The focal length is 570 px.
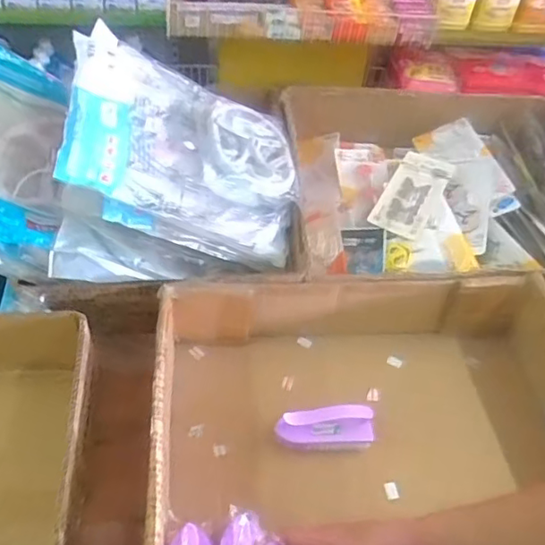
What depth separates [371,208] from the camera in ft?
3.546

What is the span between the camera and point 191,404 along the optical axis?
84.2 centimetres

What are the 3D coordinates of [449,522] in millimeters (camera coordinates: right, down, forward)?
(153, 215, 471)

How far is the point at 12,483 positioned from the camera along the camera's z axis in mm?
725

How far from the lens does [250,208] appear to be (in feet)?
2.890

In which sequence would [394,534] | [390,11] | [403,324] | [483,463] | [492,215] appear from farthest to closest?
[390,11]
[492,215]
[403,324]
[483,463]
[394,534]

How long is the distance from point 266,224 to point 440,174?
38.2 centimetres

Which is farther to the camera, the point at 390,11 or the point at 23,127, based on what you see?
the point at 390,11

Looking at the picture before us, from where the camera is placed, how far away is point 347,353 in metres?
0.922

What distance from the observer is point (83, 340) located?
757mm

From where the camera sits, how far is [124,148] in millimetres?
803

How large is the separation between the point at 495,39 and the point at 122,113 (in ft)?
5.823

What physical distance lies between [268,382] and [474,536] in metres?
0.457

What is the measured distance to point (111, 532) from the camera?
762 mm

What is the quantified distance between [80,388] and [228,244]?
12.03 inches

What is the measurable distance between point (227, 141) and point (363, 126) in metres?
0.414

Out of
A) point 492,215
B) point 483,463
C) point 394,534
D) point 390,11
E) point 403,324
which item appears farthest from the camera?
point 390,11

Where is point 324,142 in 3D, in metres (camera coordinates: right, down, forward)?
(0.107, -0.264, 1.197)

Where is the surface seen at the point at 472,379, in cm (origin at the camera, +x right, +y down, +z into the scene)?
(32.6, 17.5, 90.9)

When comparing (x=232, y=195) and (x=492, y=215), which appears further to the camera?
(x=492, y=215)

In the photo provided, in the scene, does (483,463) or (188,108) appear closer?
(483,463)

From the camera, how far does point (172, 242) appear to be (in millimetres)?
854

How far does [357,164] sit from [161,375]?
61.9 cm
